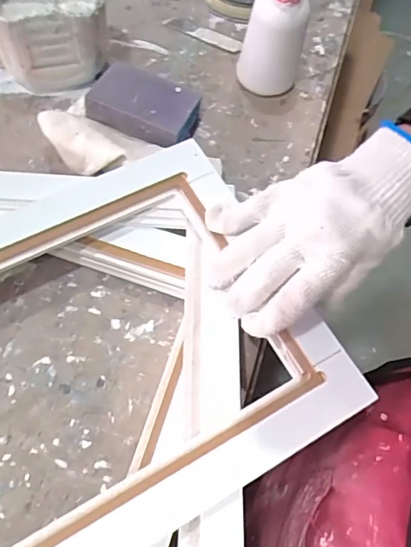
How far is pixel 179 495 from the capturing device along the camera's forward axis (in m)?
0.293

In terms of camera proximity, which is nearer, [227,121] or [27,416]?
[27,416]

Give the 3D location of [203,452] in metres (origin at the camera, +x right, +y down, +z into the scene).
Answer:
(-0.001, 0.116, 0.305)

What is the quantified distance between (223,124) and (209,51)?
113 millimetres

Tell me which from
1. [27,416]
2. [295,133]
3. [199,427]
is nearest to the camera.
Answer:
[199,427]

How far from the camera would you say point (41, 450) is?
35.1 cm

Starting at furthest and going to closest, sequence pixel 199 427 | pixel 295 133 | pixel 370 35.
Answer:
pixel 370 35
pixel 295 133
pixel 199 427

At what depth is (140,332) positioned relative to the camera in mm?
398

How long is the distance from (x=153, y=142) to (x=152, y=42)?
166 millimetres

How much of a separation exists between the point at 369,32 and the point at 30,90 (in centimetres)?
102.8

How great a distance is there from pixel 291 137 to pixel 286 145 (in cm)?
1.2

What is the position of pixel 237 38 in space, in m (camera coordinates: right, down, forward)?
(0.037, -0.276, 0.563)

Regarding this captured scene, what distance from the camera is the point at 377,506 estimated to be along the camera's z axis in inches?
11.55

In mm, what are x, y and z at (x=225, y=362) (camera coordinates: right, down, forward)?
(14, 64, 342)

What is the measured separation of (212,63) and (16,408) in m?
0.420

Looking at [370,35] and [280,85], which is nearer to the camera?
[280,85]

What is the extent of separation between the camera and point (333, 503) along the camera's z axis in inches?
12.69

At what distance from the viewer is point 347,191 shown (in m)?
0.324

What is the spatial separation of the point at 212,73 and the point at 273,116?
0.088 meters

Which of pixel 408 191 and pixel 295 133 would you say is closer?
pixel 408 191

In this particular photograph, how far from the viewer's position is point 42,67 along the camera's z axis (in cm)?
47.5

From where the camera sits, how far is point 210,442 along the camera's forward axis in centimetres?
30.8

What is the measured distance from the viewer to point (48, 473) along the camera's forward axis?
0.345 metres
